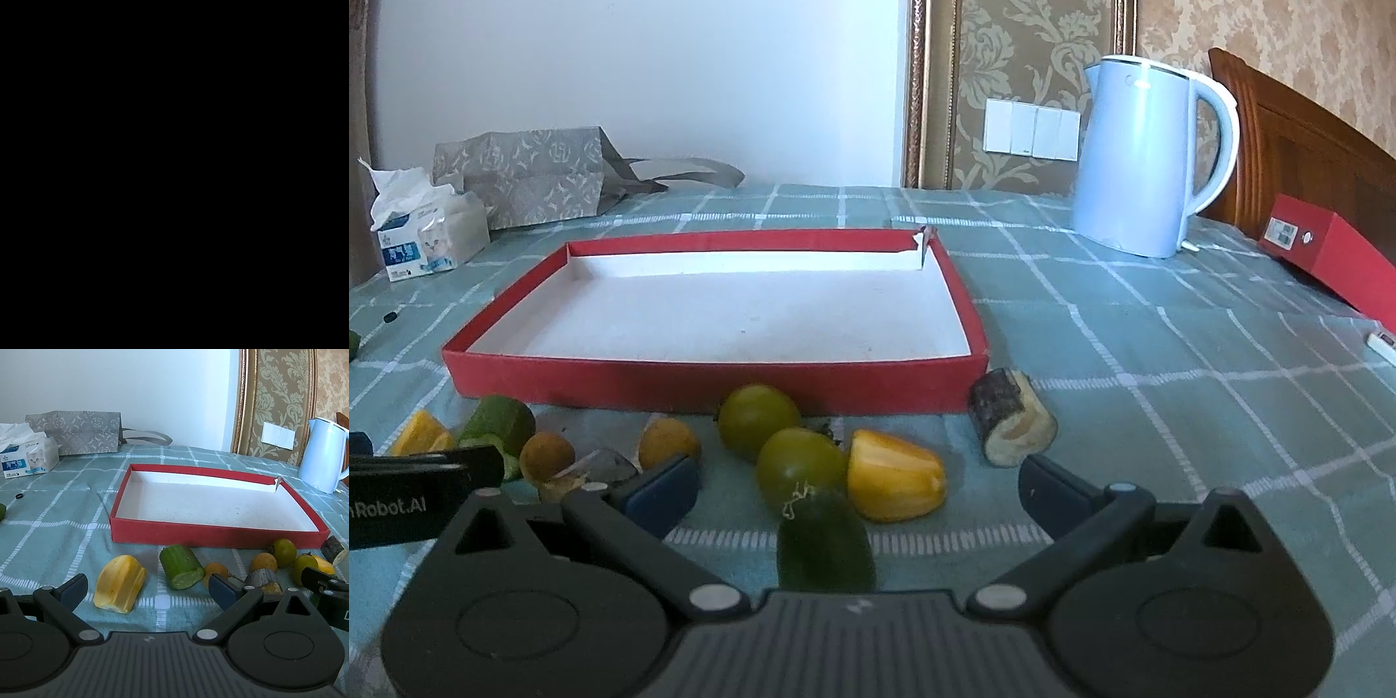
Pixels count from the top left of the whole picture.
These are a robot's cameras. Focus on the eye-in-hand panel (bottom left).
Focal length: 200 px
the yellow fruit chunk at (121, 584) grip opening - 3.7cm
deeper of the shallow red box at (215, 534) and the tissue box at (26, 458) - the tissue box
